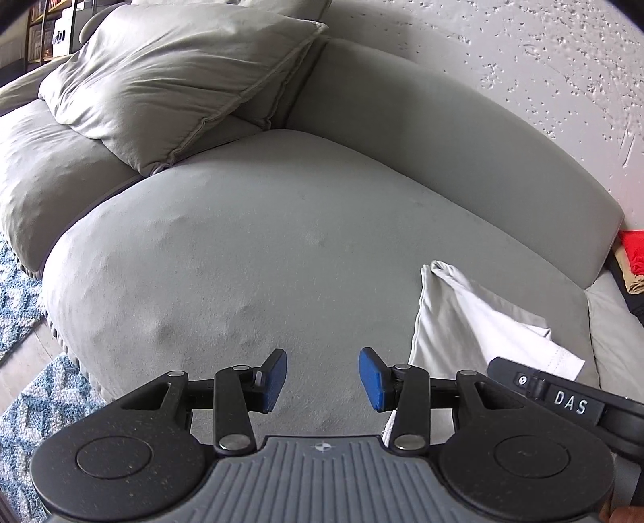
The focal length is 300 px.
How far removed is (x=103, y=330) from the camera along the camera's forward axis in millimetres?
196

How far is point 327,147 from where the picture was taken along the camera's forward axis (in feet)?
1.88

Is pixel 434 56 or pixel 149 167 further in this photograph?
pixel 434 56

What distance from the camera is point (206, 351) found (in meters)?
0.21

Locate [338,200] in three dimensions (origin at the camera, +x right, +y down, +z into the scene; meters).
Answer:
(0.017, -0.124, 0.435)

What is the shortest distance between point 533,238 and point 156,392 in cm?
72.8

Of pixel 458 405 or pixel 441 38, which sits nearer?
pixel 458 405

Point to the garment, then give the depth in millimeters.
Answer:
(475, 322), 310 millimeters

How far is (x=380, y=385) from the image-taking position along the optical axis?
10.2 centimetres

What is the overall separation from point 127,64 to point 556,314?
0.95 m

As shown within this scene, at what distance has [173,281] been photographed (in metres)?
0.25

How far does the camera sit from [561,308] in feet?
1.45

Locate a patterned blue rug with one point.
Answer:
(24, 282)

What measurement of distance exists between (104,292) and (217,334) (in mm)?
117

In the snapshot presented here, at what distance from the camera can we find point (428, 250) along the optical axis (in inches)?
16.23

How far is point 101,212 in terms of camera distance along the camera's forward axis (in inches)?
11.04

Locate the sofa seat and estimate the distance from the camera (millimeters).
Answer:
[250,250], 306 millimeters

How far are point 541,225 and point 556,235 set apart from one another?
0.05m

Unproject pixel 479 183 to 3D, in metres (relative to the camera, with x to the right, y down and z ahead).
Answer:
(0.331, -0.220, 0.574)

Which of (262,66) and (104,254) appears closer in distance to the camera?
(104,254)
